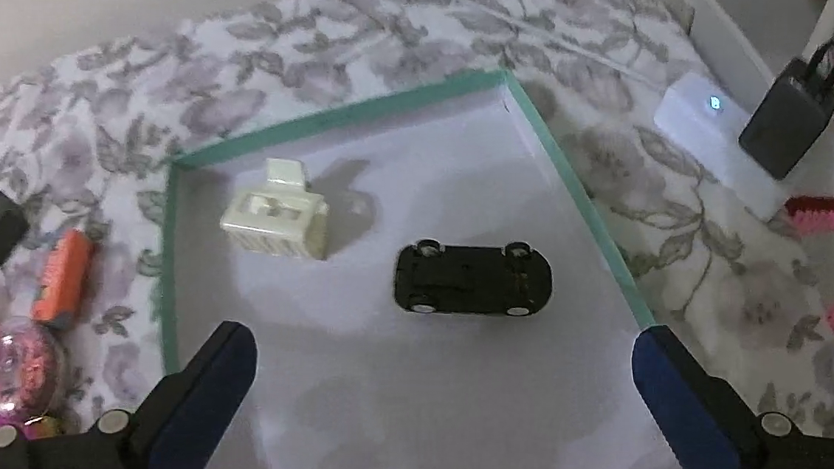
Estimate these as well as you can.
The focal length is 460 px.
Q: Which is nearer the right edge of the frame, the black adapter or the black toy car?
A: the black adapter
Q: If you index the photo as a matrix with rows counted from the top, does the black toy car sit in a later row than the black adapter?
A: yes
Q: If you cropped rows off the bottom of the photo one at a time, which of the black adapter or the black toy car would disappear first?
A: the black toy car
Q: Would it be false to say the black adapter is to the left of the black toy car from the camera's view?
A: yes
Q: Would a person facing the camera need to reach to their right to get the white power box at (x=710, y=131)?
A: no
